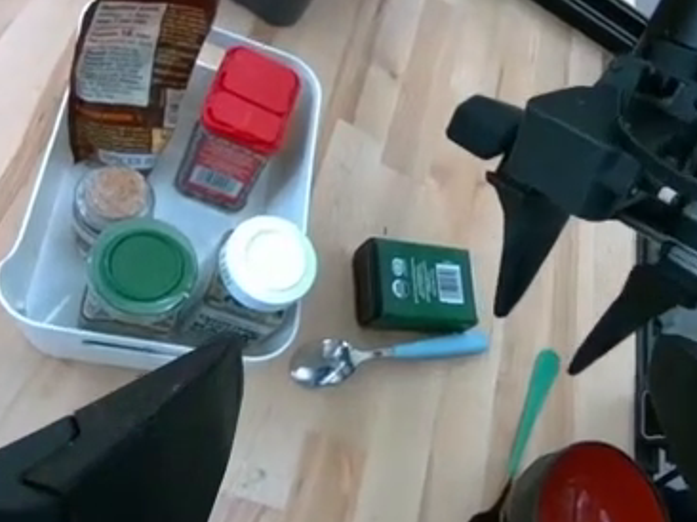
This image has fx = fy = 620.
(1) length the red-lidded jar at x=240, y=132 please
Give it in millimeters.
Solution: Best guess, 99mm.
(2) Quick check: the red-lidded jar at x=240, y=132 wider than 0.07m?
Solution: No.
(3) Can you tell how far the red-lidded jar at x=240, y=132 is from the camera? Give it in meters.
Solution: It's roughly 0.337m from the lens.
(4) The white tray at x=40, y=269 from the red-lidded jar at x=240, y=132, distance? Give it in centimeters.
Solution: Close to 13.6cm.
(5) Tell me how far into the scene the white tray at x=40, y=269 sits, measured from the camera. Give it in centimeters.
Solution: I'd estimate 34.2cm.
